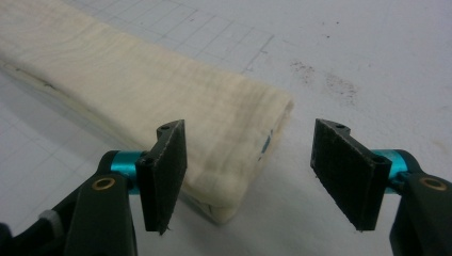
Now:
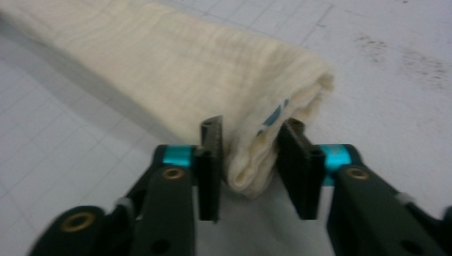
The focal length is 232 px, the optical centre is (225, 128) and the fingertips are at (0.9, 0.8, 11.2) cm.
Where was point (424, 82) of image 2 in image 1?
[341, 100]
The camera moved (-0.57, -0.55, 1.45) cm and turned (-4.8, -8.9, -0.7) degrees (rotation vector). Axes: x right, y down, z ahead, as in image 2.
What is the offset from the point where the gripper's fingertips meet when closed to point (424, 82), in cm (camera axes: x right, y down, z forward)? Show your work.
Match in image 1: (341, 100)
Lens distortion: small
With the camera's turn undone = (341, 100) rotated by (4.8, 8.9, 0.7) degrees = (393, 78)
Parallax in x = 393 − 424 = -31 px
Pixels from centre = 393 − 225 = 168 px
Depth = (focal length × move right − pixels from centre × move ahead) ÷ parallax = (232 × (-0.57) − 168 × 1.45) ÷ (-31) = (-132.24 − 243.6) ÷ (-31) = -375.84 ÷ (-31) = 12.1 cm
Right of the camera = (x − centre x) × depth ÷ focal length = (424 − 225) × 12.1 ÷ 232 = 10.4 cm
Down from the camera = (y − centre y) × depth ÷ focal length = (82 − 128) × 12.1 ÷ 232 = -2.4 cm
Offset = (right, down, depth) − fingertips = (10.4, -2.4, 12.1) − (0.9, 0.8, 11.2) = (9.5, -3.2, 0.9) cm
Between the fingers? no
